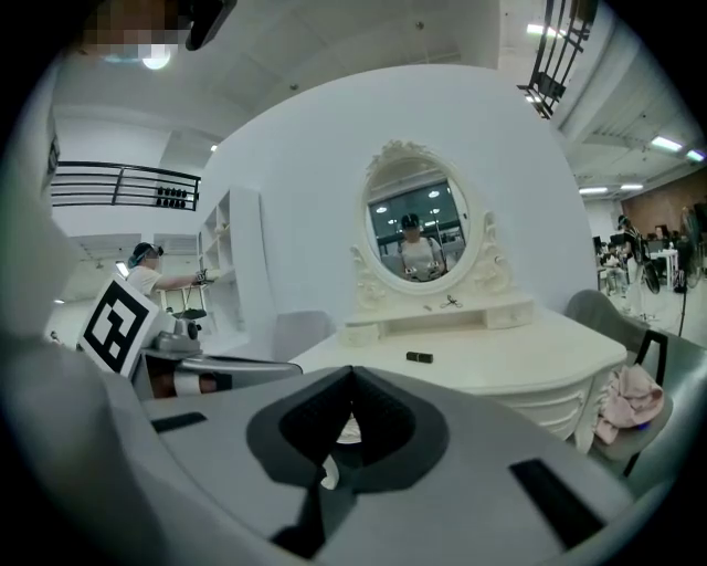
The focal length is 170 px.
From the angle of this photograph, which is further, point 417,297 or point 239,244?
point 239,244

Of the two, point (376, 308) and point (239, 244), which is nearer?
point (376, 308)

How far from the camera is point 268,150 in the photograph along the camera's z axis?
111.6 centimetres

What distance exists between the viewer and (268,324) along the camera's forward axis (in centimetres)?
109.6

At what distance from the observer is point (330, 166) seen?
0.832m

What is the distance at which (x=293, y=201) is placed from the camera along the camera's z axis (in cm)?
100.3

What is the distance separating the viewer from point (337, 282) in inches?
34.84

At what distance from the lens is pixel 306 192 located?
94.2 cm

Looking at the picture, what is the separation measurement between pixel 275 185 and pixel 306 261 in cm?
69.2

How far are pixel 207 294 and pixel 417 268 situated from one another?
1921mm

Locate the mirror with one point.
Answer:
[419, 231]

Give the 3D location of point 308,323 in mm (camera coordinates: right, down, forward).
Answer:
(-279, 235, 961)

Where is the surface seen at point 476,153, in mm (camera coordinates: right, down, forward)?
(506, -548, 499)

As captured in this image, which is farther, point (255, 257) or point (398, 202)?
point (255, 257)

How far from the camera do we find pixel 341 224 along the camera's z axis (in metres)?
0.843

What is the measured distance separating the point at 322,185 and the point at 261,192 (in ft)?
2.224

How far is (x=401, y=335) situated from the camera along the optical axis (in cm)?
63.3

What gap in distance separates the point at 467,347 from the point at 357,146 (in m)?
1.017
